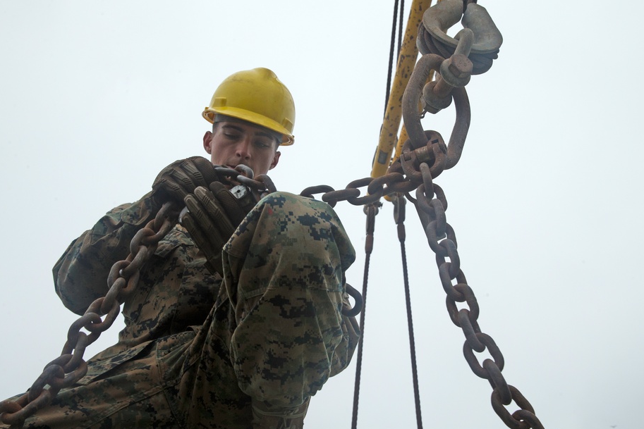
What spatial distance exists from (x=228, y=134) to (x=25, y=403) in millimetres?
1566

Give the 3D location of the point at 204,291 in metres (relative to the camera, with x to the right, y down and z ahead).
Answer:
(-0.42, 0.28, 2.11)

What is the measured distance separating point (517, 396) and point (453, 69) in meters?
1.01

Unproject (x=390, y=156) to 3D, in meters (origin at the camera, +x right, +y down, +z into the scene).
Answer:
(0.43, -0.36, 3.68)

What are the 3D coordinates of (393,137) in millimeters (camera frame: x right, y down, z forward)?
(443, -473, 3584)

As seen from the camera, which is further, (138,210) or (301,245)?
(138,210)

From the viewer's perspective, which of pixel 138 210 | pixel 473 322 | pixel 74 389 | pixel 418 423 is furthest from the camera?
pixel 418 423

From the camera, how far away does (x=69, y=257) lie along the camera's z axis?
7.72 feet

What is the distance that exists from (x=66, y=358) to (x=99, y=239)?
606 millimetres

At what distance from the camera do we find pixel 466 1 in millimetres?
2115

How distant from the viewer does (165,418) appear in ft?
6.07

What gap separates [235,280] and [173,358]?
506 millimetres

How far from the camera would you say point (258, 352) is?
1572mm

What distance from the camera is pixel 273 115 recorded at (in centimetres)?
311

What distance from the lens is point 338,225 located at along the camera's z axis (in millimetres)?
1640

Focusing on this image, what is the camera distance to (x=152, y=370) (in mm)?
1895

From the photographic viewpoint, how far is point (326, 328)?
1.61 meters

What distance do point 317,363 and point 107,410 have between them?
2.33ft

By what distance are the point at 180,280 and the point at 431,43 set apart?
4.05 ft

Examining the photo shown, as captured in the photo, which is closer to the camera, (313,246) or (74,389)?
(313,246)

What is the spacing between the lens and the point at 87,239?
2235 mm

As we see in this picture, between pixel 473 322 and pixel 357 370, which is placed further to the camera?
pixel 357 370

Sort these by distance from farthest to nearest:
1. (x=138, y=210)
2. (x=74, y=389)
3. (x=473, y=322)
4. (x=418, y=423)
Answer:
(x=418, y=423) > (x=138, y=210) > (x=74, y=389) > (x=473, y=322)
